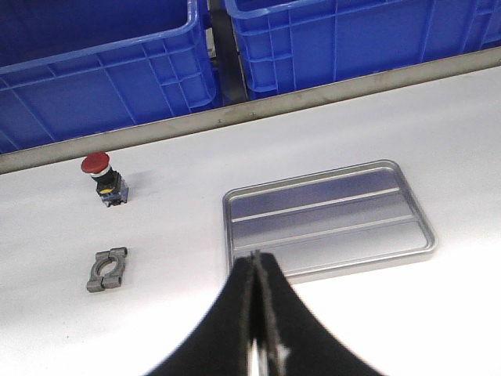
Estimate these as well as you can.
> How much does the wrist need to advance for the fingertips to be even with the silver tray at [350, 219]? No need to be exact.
32 centimetres
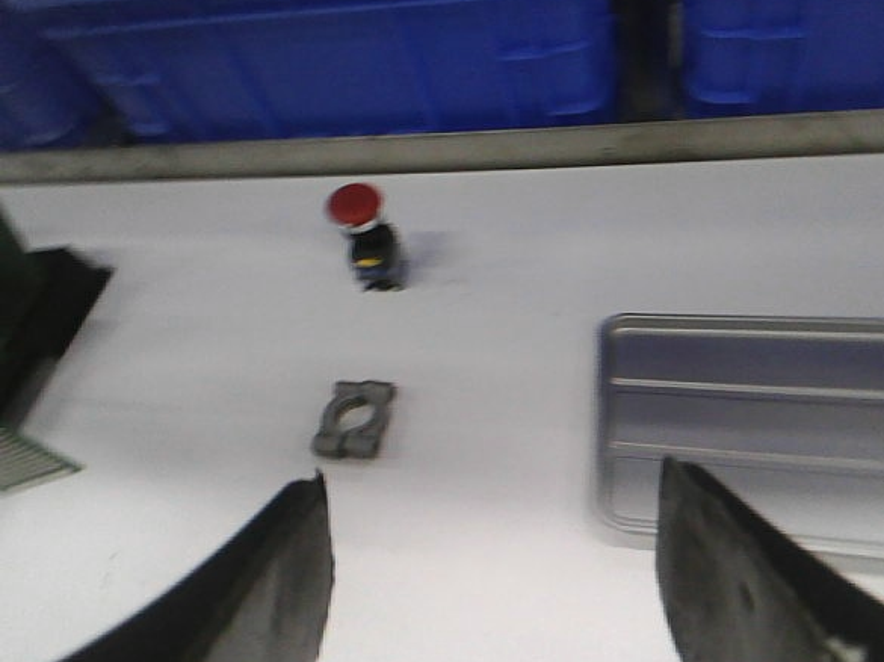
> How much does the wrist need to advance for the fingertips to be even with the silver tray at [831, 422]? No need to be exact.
27 centimetres
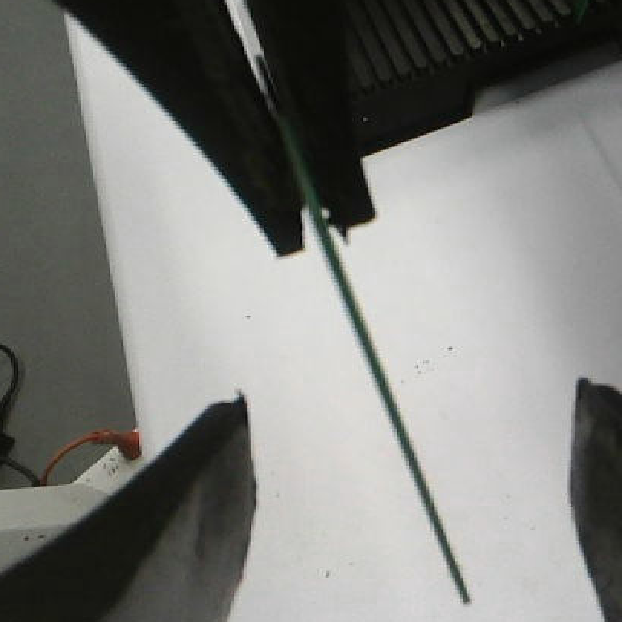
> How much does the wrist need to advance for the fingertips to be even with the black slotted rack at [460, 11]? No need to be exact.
30 centimetres
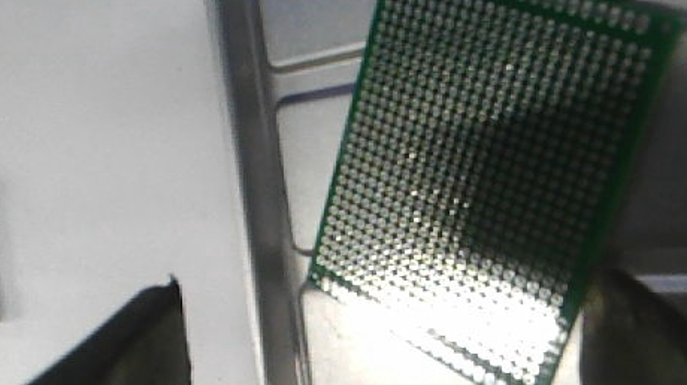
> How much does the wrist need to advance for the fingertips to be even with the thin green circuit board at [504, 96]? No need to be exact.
4 centimetres
